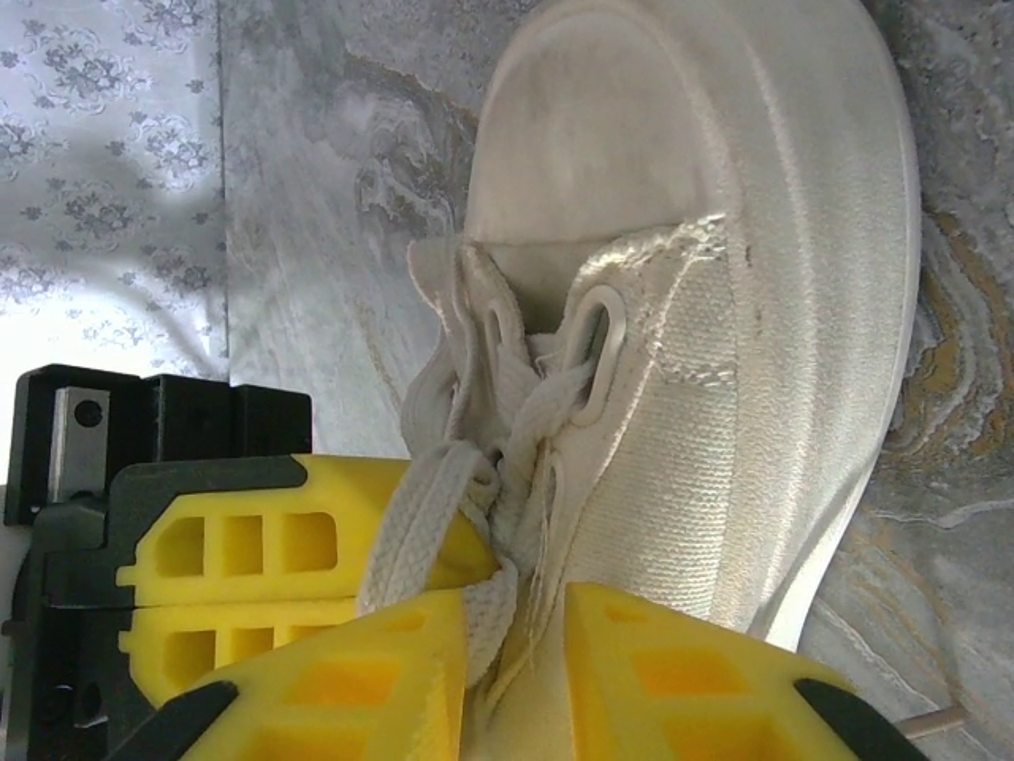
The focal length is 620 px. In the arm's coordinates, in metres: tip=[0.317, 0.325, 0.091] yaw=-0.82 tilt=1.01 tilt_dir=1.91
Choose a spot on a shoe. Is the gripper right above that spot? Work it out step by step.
Shoe: pixel (650, 405)
Spot straight below the gripper: (595, 588)
Gap right in the picture ~ 0.007 m
Gap up in the picture ~ 0.031 m
Picture right, in the arm's axes = (cos(yaw), sin(yaw)) = (cos(-0.82), sin(-0.82)) = (0.682, -0.731)
Picture up, in the arm's axes = (-sin(yaw), cos(yaw)) = (0.731, 0.682)
Move = gap right * picture right + gap up * picture up = 0.007 * (0.682, -0.731) + 0.031 * (0.731, 0.682) = (0.027, 0.016) m
Target = tip + move = (0.317, 0.325) + (0.027, 0.016) = (0.344, 0.341) m
Distance to move = sqrt(0.027**2 + 0.016**2) = 0.031 m
Lined up (within 0.02 m)? 0.031 >= 0.02, so no
